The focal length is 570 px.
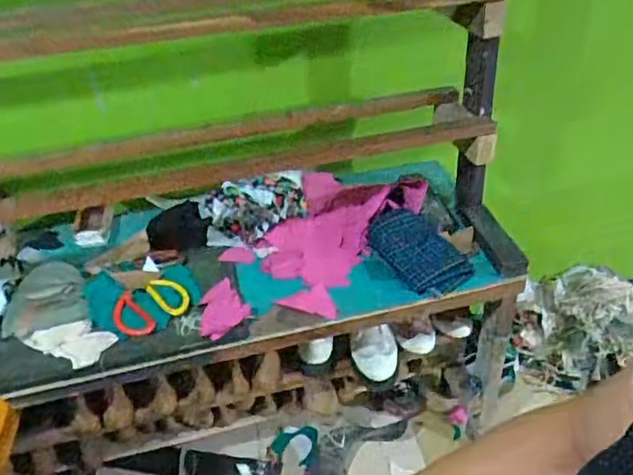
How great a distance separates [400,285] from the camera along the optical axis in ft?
3.417

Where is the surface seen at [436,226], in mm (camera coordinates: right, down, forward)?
(243, -23, 1145)

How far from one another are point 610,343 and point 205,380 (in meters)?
1.195

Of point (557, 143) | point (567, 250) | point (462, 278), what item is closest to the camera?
point (462, 278)

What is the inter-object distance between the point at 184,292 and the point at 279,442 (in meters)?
0.665

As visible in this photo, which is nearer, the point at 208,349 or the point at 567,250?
the point at 208,349

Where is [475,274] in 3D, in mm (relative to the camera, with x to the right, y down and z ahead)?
(290, 67, 1034)

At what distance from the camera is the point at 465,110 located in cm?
101.6

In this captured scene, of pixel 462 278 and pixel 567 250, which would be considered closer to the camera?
pixel 462 278

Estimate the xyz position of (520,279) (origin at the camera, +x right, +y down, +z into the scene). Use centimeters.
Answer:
(37.9, 7.9, 105.0)

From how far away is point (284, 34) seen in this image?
1.043 metres

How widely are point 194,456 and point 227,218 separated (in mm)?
671

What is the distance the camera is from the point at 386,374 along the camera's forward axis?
1.115 m

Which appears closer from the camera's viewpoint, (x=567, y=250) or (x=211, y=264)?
(x=211, y=264)

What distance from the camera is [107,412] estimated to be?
1.115 m

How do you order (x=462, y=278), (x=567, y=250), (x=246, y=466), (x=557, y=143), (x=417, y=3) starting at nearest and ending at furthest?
(x=417, y=3)
(x=462, y=278)
(x=246, y=466)
(x=557, y=143)
(x=567, y=250)

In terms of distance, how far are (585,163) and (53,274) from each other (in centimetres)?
152.1

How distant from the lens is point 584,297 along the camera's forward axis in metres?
1.752

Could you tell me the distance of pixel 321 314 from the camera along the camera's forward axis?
3.286 feet

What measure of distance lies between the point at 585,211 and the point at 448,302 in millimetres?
1051

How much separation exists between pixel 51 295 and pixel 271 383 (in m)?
0.449

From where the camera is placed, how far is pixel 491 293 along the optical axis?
105.1cm

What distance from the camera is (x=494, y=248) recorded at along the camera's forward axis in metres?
1.095
